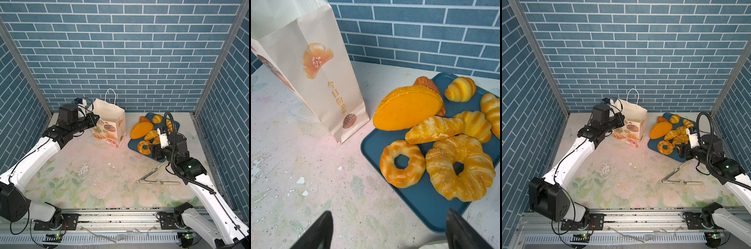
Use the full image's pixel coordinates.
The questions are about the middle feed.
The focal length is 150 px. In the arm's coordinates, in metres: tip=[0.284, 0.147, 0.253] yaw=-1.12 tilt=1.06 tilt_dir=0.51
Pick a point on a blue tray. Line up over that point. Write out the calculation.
Blue tray: pixel (423, 204)
Spot straight below the gripper: (398, 231)
Offset right in the picture ≈ 0.054 m
Offset up in the picture ≈ 0.045 m
Picture right, in the arm's axes = (cos(yaw), sin(yaw)) = (cos(-1.12), sin(-1.12)) = (0.436, -0.900)
Picture up, in the arm's axes = (-sin(yaw), cos(yaw)) = (0.900, 0.436)
Move = offset right × picture right + offset up × picture up = 0.054 × (0.436, -0.900) + 0.045 × (0.900, 0.436) = (0.064, -0.029) m
Target = tip + move = (0.284, 0.147) + (0.064, -0.029) = (0.348, 0.118) m
Distance to move = √(0.064² + (-0.029)²) = 0.070 m
Lined up before moving (within 0.02 m)? 0.070 ≥ 0.02, so no
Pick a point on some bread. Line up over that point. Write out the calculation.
Bread: pixel (460, 168)
Spot straight below the gripper: (398, 231)
Offset right in the picture ≈ 0.148 m
Offset up in the picture ≈ 0.114 m
Picture right, in the arm's axes = (cos(yaw), sin(yaw)) = (cos(-1.12), sin(-1.12)) = (0.436, -0.900)
Picture up, in the arm's axes = (-sin(yaw), cos(yaw)) = (0.900, 0.436)
Move = offset right × picture right + offset up × picture up = 0.148 × (0.436, -0.900) + 0.114 × (0.900, 0.436) = (0.167, -0.083) m
Target = tip + move = (0.284, 0.147) + (0.167, -0.083) = (0.451, 0.064) m
Distance to move = √(0.167² + (-0.083)²) = 0.186 m
Lined up before moving (within 0.02 m)? 0.186 ≥ 0.02, so no
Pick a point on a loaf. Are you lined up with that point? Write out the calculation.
Loaf: pixel (407, 109)
Spot straight below the gripper: (398, 231)
Offset right in the picture ≈ 0.038 m
Offset up in the picture ≈ 0.236 m
Picture right, in the arm's axes = (cos(yaw), sin(yaw)) = (cos(-1.12), sin(-1.12)) = (0.436, -0.900)
Picture up, in the arm's axes = (-sin(yaw), cos(yaw)) = (0.900, 0.436)
Move = offset right × picture right + offset up × picture up = 0.038 × (0.436, -0.900) + 0.236 × (0.900, 0.436) = (0.229, 0.069) m
Target = tip + move = (0.284, 0.147) + (0.229, 0.069) = (0.513, 0.216) m
Distance to move = √(0.229² + 0.069²) = 0.239 m
Lined up (within 0.02 m)? 0.239 ≥ 0.02, so no
